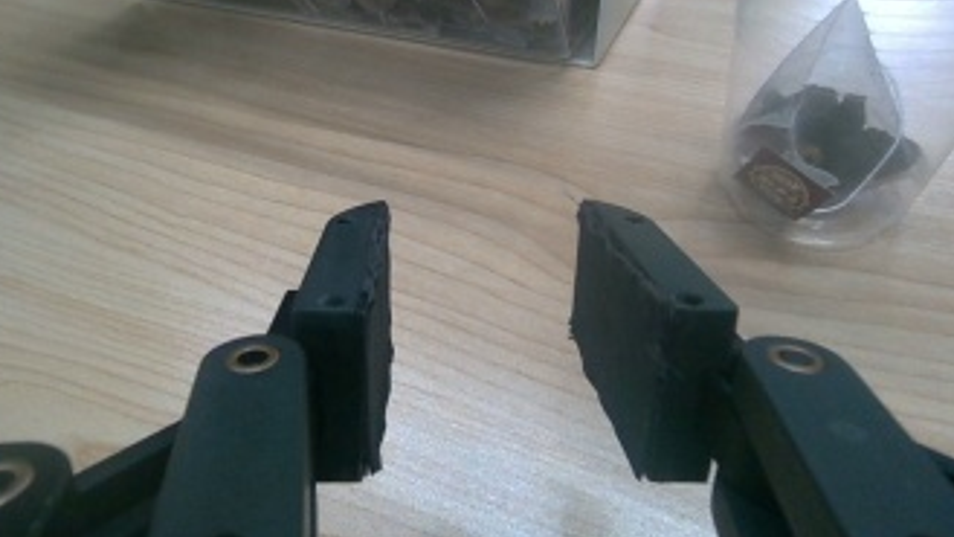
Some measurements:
Query: Please check if the tea bag at [822, 146]'s width goes beyond 0.059 metres.
a) No
b) Yes
Result: a)
Query: Report the depth value at the tea bag at [822, 146].
a) 0.054 metres
b) 0.153 metres
c) 0.091 metres
Result: b)
Query: What's the straight distance from the tea bag at [822, 146] over to the cup at [891, 13]?
a) 0.055 metres
b) 0.039 metres
c) 0.109 metres
d) 0.077 metres
Result: b)
